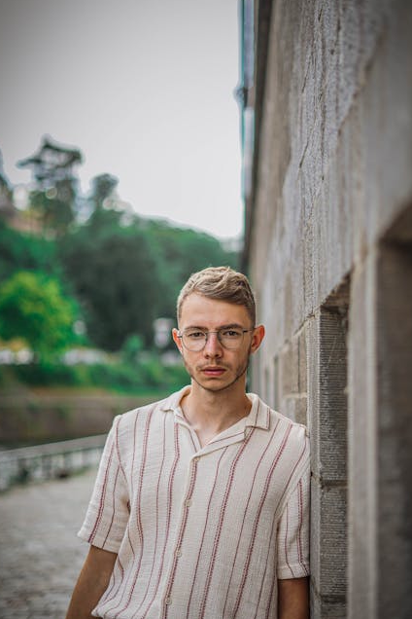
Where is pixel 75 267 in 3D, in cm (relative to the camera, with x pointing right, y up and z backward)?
(-1045, 337, -5484)

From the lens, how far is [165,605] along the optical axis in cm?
201

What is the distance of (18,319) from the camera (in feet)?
136

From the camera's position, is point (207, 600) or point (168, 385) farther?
point (168, 385)

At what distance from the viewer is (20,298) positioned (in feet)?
136

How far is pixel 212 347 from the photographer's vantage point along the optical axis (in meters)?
2.13

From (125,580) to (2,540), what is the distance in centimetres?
841

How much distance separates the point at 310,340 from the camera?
2164mm

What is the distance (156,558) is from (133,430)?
0.41 m

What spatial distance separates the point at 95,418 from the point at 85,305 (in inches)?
695

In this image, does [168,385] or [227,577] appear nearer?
[227,577]

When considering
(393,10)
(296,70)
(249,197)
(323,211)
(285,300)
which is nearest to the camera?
(393,10)

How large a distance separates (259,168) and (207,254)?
63.2 metres

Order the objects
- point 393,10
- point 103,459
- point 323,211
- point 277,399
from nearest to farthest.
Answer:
point 393,10
point 323,211
point 103,459
point 277,399

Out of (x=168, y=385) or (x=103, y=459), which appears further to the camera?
(x=168, y=385)

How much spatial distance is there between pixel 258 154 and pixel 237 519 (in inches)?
257

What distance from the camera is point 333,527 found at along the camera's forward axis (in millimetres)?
1853

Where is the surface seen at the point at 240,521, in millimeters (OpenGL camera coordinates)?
(103, -634, -2030)

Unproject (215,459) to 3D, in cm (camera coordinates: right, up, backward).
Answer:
(3, -47, -211)

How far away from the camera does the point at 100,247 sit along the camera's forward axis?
55.7 meters

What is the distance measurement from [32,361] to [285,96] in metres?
39.4

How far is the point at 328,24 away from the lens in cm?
174

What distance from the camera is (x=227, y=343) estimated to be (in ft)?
7.12
